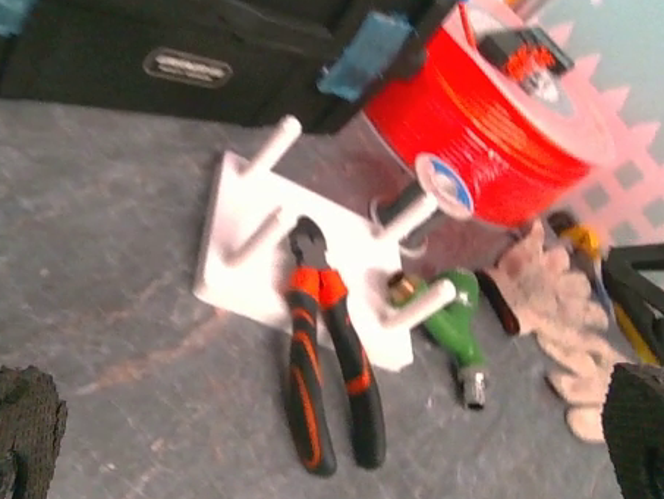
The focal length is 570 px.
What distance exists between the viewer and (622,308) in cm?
68.9

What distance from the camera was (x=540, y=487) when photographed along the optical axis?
430mm

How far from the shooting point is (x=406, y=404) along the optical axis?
1.303 ft

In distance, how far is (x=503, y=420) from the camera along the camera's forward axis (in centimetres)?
45.1

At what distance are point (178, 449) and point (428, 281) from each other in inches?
10.87

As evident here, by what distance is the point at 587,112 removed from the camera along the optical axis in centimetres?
67.4

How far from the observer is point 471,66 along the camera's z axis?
0.512 meters

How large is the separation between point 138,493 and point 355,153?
0.369 metres

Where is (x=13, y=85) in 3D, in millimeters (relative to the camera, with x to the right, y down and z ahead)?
(-189, -97, 333)

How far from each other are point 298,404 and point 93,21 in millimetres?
240

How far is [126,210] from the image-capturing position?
1.154 feet

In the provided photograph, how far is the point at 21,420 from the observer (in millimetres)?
87

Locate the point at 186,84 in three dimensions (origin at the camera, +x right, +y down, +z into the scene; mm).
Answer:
(-100, -113, 387)

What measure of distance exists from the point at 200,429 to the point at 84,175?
0.553 feet

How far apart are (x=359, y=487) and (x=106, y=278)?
18.7 cm

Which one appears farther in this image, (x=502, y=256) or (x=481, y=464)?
(x=502, y=256)

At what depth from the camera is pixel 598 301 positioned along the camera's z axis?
0.693 m

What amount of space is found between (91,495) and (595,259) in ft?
2.110

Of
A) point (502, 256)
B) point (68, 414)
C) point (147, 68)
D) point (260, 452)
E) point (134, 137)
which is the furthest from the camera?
point (502, 256)

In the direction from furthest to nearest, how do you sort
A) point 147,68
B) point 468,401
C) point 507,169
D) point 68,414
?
point 507,169 → point 468,401 → point 147,68 → point 68,414

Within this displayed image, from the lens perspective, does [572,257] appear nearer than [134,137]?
No

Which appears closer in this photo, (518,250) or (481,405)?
(481,405)

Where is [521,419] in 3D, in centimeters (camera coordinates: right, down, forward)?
(15.3, 13.6, 46.5)
